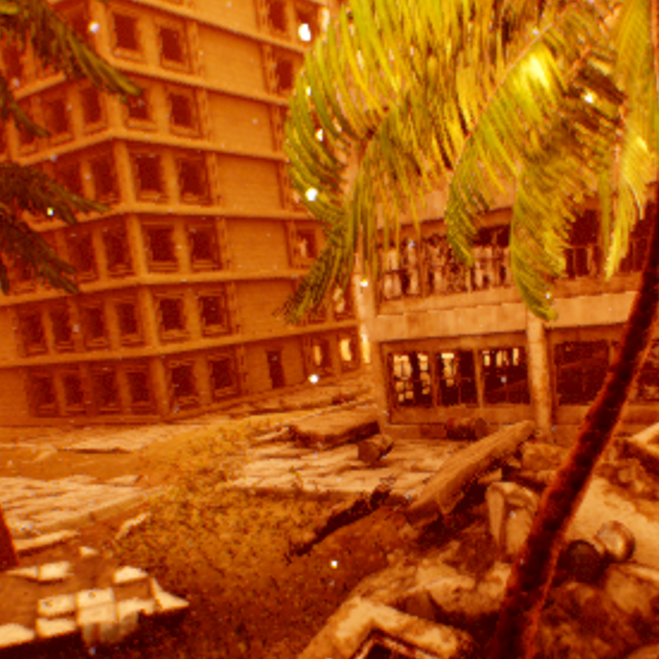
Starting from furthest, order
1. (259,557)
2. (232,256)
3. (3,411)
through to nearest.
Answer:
(3,411) → (232,256) → (259,557)

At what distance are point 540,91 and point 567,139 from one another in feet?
4.70

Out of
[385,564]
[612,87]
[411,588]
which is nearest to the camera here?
[612,87]

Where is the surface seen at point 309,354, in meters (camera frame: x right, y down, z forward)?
(-0.87, 1.63, 43.40)

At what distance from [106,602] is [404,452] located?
28.4 ft

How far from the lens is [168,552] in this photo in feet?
46.9

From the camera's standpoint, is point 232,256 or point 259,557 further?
point 232,256

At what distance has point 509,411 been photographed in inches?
752

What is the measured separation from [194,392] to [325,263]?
3081cm

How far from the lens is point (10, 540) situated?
558 inches

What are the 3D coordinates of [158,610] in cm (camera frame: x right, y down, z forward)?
(-260, 445, 1207)

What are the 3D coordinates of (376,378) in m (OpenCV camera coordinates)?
(1.41, 1.47, 21.57)

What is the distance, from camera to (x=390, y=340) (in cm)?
2113

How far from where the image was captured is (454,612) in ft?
27.6

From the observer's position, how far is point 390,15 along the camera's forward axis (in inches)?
222

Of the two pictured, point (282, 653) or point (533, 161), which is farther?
point (282, 653)

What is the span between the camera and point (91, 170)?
37043 millimetres

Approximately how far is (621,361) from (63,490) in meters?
21.4

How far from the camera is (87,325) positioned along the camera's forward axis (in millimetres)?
38647

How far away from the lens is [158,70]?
122 feet

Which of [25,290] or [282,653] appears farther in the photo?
[25,290]

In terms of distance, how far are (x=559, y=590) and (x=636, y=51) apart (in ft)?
21.4

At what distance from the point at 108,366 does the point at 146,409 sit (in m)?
3.18
